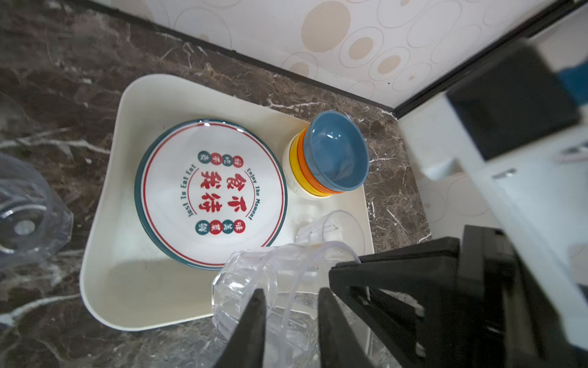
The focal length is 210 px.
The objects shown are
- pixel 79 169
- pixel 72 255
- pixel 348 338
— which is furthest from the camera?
pixel 79 169

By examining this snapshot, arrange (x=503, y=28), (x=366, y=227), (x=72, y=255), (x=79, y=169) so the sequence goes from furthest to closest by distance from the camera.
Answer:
(x=503, y=28)
(x=366, y=227)
(x=79, y=169)
(x=72, y=255)

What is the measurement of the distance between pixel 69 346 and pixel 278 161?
305mm

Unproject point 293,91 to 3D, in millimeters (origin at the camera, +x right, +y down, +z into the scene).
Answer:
(3, -198, 473)

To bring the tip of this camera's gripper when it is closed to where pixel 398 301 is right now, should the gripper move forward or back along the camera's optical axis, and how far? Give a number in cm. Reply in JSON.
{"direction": "forward", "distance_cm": 4.3}

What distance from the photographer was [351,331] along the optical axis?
0.070 metres

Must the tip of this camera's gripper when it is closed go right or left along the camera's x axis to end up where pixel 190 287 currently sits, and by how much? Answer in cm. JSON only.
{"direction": "left", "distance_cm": 12.8}

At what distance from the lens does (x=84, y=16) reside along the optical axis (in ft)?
0.964

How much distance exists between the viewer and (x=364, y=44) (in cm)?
48.9

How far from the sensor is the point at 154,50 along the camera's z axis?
332 mm

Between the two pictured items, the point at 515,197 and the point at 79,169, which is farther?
the point at 79,169

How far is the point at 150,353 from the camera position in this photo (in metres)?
0.231

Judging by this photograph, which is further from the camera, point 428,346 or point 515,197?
point 428,346

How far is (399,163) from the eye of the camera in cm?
62.2

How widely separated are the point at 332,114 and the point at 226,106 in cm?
15.8

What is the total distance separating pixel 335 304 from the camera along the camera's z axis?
8.2 cm

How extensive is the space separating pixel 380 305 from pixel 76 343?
0.292 metres

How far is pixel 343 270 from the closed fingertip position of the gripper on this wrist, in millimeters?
59

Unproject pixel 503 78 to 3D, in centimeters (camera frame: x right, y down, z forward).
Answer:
(7.2, -3.4, 7.0)

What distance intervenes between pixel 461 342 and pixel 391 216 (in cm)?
47.6

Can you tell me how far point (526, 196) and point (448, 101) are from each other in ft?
0.134

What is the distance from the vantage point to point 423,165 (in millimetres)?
90

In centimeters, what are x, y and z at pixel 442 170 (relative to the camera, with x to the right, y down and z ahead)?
(6.4, -0.5, 8.8)

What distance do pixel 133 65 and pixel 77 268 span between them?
265 millimetres

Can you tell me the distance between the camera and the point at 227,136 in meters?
0.321

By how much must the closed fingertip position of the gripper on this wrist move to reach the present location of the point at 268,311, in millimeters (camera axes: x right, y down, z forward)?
(-13, 19, 27)

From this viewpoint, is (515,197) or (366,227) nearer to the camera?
(515,197)
